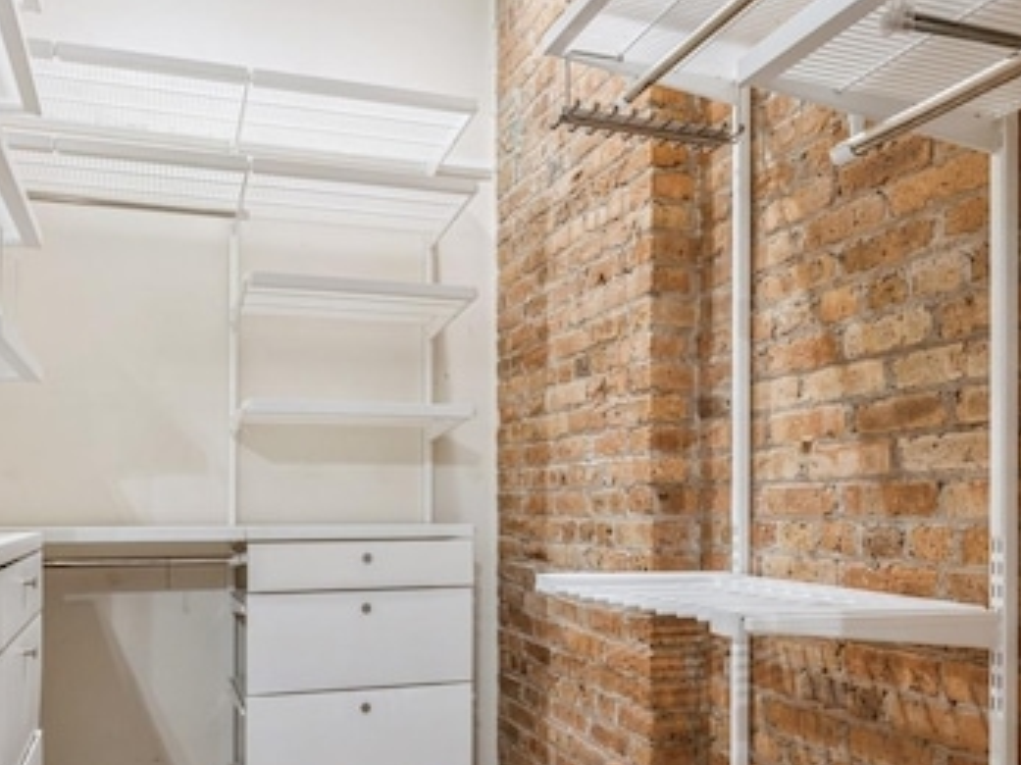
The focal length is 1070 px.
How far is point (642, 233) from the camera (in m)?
1.873
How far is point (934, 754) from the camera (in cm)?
133.9
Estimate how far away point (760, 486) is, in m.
1.694
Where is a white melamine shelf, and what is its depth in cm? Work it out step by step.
Location: (781, 607)
Endpoints: (534, 584), (993, 631)
Size in the image = √((993 − 534)² + (631 − 584)²) = 461 px
Actual size ≈ 53.3 cm
Depth = focal length × actual size / size in the image = 1070 × 53.3 / 461 = 123.7 cm
